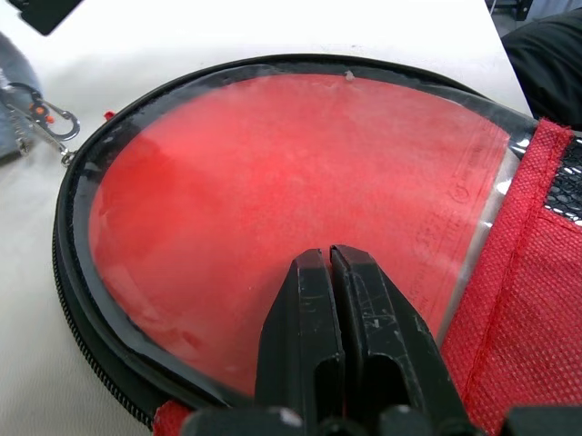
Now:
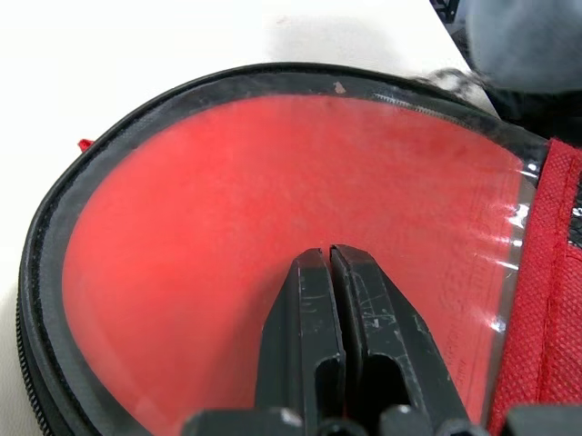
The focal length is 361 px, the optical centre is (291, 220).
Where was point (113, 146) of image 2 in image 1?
[153, 106]
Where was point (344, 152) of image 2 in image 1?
[351, 119]
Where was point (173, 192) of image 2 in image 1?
[197, 142]
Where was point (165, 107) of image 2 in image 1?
[200, 78]
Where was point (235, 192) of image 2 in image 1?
[249, 145]
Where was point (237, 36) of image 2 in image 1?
[276, 28]
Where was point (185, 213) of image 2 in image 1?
[204, 158]
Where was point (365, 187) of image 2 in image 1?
[365, 148]
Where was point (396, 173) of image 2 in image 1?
[396, 138]
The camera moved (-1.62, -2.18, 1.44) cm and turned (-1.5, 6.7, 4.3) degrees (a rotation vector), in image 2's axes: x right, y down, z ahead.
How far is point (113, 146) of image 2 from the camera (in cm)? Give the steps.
Same point in image 1: (153, 106)
Lens distortion: small
Corrected for the turn = (153, 106) rotated by (1.5, -6.7, -4.3) degrees = (91, 102)
Parallax in y = 102 − 146 = -44 px
Pixels from centre = 102 − 220 = -118 px
Depth = (focal length × move down − pixels from centre × move ahead) / parallax = (361 × (-2.18) − (-118) × 1.44) / (-44) = (-786.98 − (-169.92)) / (-44) = -617.06 / (-44) = 14.0 cm
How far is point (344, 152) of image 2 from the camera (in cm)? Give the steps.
Same point in image 1: (351, 119)
Lens distortion: small
Corrected for the turn = (351, 119) rotated by (1.5, -6.7, -4.3) degrees = (301, 107)
Parallax in y = 107 − 152 = -45 px
Pixels from centre = 107 − 220 = -113 px
Depth = (focal length × move down − pixels from centre × move ahead) / parallax = (361 × (-2.18) − (-113) × 1.44) / (-45) = (-786.98 − (-162.72)) / (-45) = -624.26 / (-45) = 13.9 cm
